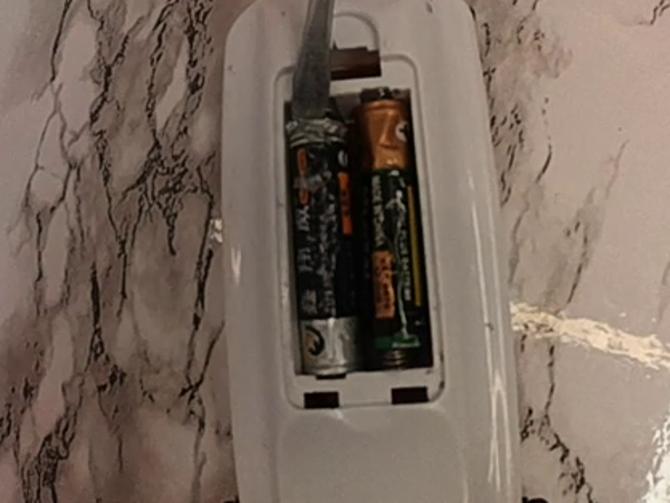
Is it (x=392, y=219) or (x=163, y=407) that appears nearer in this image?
(x=392, y=219)

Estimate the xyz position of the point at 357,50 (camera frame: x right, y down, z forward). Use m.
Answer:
(0.004, -0.035, 0.091)

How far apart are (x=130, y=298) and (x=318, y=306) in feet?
0.173

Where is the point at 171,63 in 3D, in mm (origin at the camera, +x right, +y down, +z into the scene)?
(-40, -44, 121)

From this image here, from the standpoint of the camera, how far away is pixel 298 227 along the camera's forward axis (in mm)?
88

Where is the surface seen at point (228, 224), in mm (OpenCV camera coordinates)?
(-18, -5, 91)

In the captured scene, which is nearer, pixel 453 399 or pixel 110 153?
pixel 453 399

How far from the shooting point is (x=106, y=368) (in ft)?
0.377

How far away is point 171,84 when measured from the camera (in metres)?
0.120

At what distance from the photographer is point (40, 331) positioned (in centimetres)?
12.0

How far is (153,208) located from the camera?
11.7cm

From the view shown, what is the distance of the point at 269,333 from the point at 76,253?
0.208ft

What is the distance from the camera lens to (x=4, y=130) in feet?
0.428

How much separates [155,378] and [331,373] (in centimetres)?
4.9

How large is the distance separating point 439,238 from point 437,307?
0.011m

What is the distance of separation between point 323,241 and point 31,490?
0.104 meters

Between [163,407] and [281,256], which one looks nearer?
[281,256]

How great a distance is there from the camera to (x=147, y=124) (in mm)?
120

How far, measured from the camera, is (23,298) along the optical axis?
122mm

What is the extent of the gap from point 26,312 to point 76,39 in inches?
2.86

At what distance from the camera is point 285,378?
0.083m
